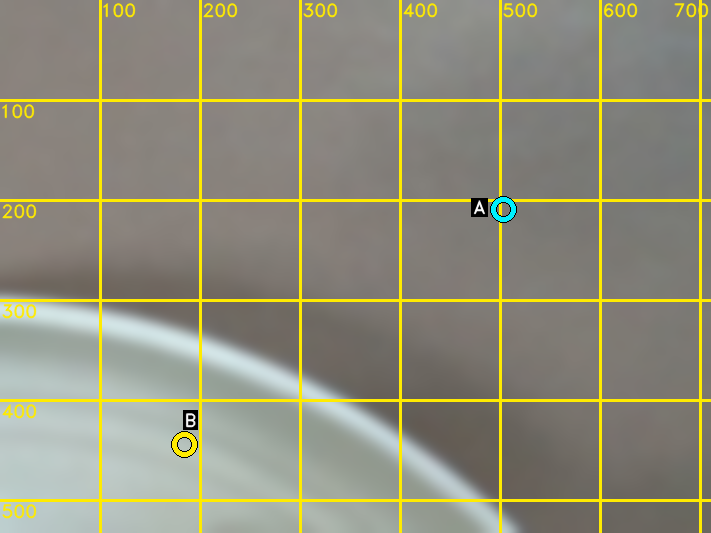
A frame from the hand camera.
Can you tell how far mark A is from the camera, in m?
0.143 metres

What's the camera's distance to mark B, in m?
0.126 metres

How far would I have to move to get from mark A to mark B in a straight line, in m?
0.054 metres

